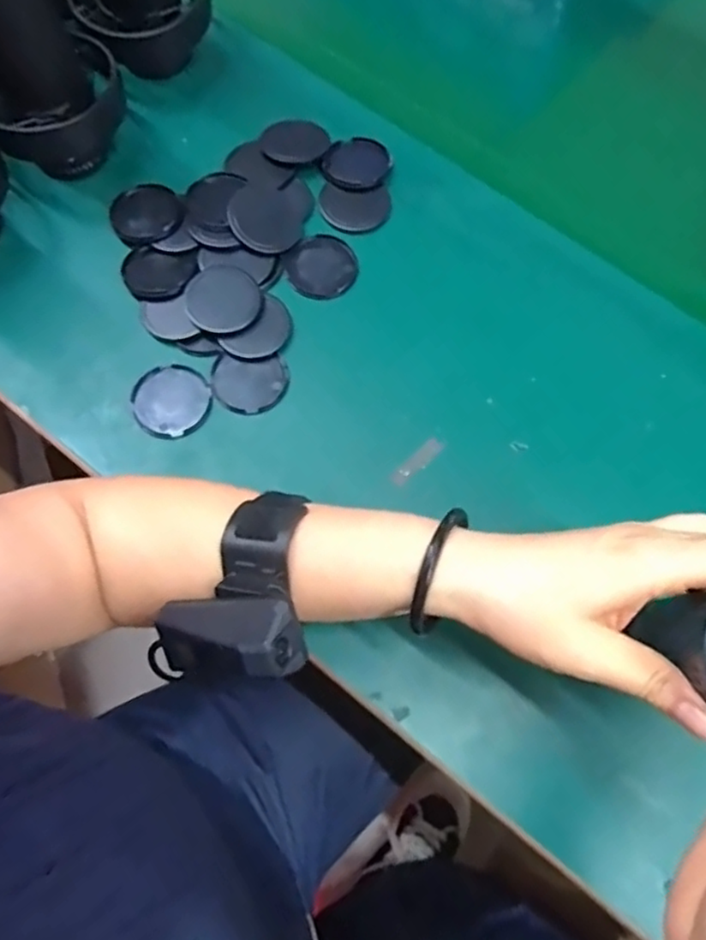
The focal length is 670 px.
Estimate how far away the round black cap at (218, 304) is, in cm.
44.3
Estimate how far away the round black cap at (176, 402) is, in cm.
42.9
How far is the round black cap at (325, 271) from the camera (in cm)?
46.7
